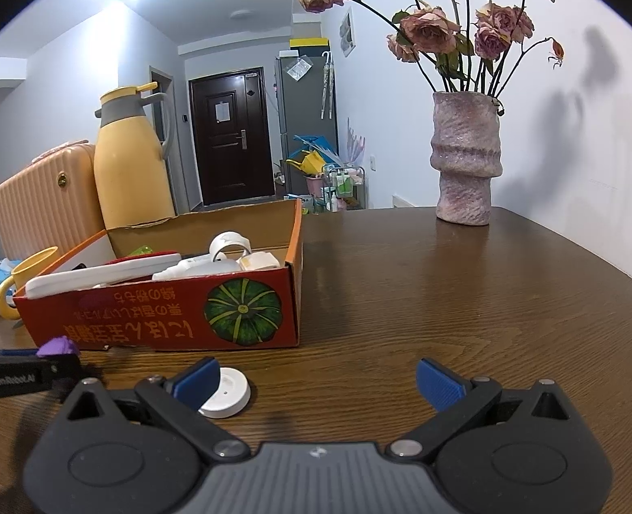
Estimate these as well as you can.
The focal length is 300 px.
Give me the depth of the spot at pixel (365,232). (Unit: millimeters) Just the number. 477
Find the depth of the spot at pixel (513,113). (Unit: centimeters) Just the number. 53.6
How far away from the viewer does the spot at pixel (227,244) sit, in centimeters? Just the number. 29.5
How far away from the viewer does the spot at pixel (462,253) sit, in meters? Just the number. 0.382
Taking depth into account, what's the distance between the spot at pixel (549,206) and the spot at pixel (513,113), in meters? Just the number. 0.237
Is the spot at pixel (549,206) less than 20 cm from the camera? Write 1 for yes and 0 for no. 0
